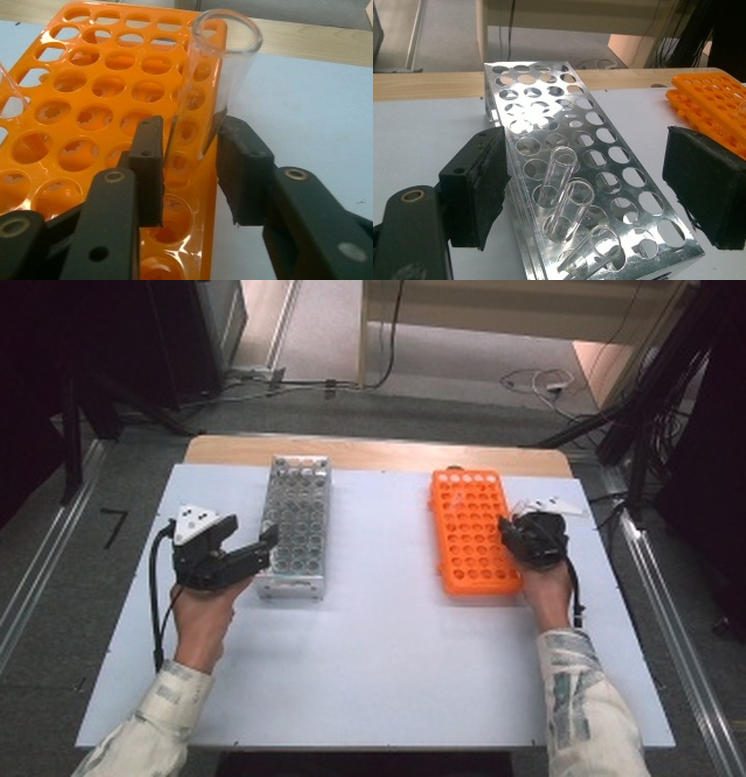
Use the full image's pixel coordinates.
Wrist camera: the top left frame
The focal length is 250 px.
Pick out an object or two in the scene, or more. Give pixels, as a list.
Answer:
- upright glass tube [217, 70]

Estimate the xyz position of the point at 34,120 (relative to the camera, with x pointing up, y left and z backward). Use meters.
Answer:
(0.010, 0.075, -0.121)

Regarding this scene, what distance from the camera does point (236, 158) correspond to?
0.079 metres

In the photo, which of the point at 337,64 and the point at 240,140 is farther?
the point at 337,64

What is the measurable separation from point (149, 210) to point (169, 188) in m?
0.018

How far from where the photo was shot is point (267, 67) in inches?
9.20

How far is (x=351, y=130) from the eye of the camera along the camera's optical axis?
196 millimetres

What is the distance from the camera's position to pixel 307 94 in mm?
216

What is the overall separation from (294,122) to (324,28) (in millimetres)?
186

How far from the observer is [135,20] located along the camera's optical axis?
18.5 centimetres

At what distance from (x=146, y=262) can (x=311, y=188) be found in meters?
0.059

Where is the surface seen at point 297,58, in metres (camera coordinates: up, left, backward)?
(0.088, -0.118, -0.276)

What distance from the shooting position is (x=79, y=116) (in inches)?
4.93

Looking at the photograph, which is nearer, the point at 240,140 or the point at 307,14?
the point at 240,140

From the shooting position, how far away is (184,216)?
9.2cm

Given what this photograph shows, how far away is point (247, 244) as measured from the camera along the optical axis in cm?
14.3

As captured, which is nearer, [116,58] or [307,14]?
[116,58]

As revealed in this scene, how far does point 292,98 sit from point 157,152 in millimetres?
169
